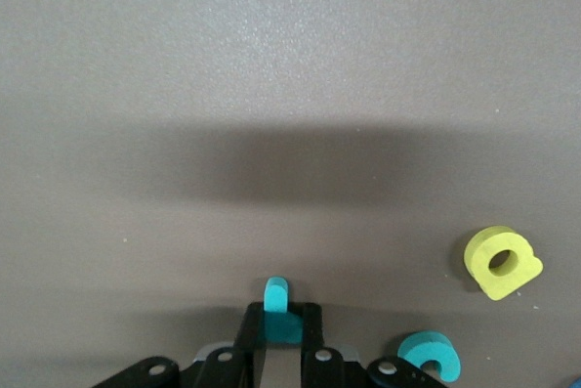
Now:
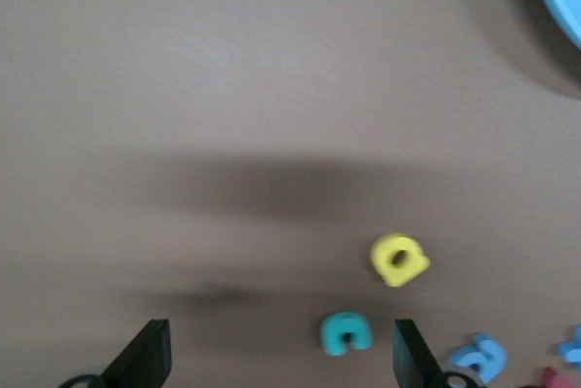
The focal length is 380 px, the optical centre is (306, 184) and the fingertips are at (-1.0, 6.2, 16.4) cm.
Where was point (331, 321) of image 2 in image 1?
[411, 345]
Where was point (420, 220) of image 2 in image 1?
[530, 208]
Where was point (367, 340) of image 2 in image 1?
[459, 370]
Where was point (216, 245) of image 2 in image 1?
[252, 248]
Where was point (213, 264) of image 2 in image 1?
[249, 272]
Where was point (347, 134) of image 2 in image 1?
[427, 90]
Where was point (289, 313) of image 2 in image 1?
[354, 334]
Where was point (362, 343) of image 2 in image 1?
[453, 374]
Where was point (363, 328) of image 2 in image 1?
[453, 354]
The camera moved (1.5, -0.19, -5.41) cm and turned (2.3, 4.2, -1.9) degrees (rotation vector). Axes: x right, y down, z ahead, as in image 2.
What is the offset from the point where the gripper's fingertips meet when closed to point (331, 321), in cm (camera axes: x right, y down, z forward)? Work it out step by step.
Match in image 1: (411, 345)
Lens distortion: small
Without the rotation = (411, 345) rotated by (-2.3, -4.2, 1.9) degrees = (378, 363)
Parallax in x = 378 − 331 = 47 px
Pixels from centre = 378 − 306 = 72 px
Depth = (focal length × move right − pixels from centre × move ahead) / parallax = (380 × 1.5 − 72 × (-5.41)) / 47 = (570 − (-389.52)) / 47 = 959.52 / 47 = 20.4 cm
Right of the camera = (x − centre x) × depth / focal length = (331 − 306) × 20.4 / 380 = 1.3 cm
Down from the camera = (y − centre y) × depth / focal length = (321 − 184) × 20.4 / 380 = 7.4 cm
From the fingertips = (right, down, depth) − fingertips = (1.3, 7.4, 20.4) − (-1.0, 6.2, 16.4) = (2.3, 1.2, 4.0) cm
Between the fingers? no
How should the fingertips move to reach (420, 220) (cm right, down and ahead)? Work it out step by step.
Match in image 1: (530, 208)
Lens distortion: small
Without the rotation = (530, 208) rotated by (-2.3, -4.2, 1.9) degrees = (494, 229)
Parallax in x = 494 − 420 = 74 px
Pixels from centre = 494 − 306 = 188 px
Depth = (focal length × move right − pixels from centre × move ahead) / parallax = (380 × 1.5 − 188 × (-5.41)) / 74 = (570 − (-1017.08)) / 74 = 1587.08 / 74 = 21.4 cm
Right of the camera = (x − centre x) × depth / focal length = (420 − 306) × 21.4 / 380 = 6.4 cm
Down from the camera = (y − centre y) × depth / focal length = (220 − 184) × 21.4 / 380 = 2.0 cm
From the fingertips = (right, down, depth) − fingertips = (6.4, 2.0, 21.4) − (-1.0, 6.2, 16.4) = (7.4, -4.2, 5.0) cm
Between the fingers? no
